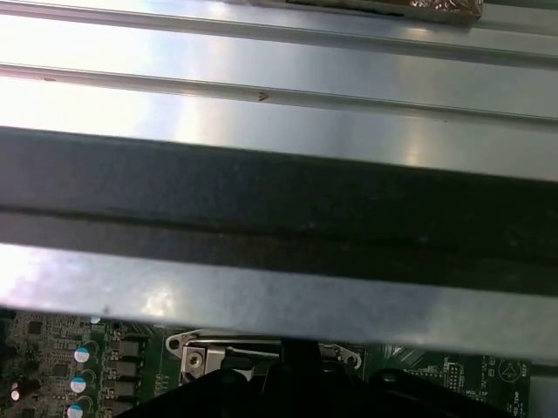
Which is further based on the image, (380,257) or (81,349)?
(81,349)

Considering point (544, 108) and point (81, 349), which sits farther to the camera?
point (544, 108)

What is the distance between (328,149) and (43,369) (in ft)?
0.655

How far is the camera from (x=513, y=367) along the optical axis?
0.597ft

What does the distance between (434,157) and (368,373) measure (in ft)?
0.435

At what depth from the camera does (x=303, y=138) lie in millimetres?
214

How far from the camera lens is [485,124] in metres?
0.214

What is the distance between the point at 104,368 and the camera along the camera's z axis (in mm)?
180

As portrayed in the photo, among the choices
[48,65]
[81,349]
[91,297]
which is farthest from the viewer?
[48,65]

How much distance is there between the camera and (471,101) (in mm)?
214

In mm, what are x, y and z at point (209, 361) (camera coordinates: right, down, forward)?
(-34, 76, 175)

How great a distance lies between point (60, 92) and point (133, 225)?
226 mm

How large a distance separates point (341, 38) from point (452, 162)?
10.3cm

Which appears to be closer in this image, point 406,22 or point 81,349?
point 81,349

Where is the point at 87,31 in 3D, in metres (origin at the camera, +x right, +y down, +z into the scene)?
(-0.118, -0.113, 0.212)

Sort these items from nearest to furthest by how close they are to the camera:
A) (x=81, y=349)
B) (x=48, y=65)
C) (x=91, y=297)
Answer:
(x=91, y=297) → (x=81, y=349) → (x=48, y=65)

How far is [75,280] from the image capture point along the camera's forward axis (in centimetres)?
3.5

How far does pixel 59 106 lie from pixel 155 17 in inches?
3.19

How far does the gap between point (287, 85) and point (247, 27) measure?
0.044 metres

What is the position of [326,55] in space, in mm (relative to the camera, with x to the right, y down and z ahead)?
(31, -98, 215)

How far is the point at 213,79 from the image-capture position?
0.213m

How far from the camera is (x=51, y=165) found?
3.6cm

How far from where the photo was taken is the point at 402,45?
0.216m
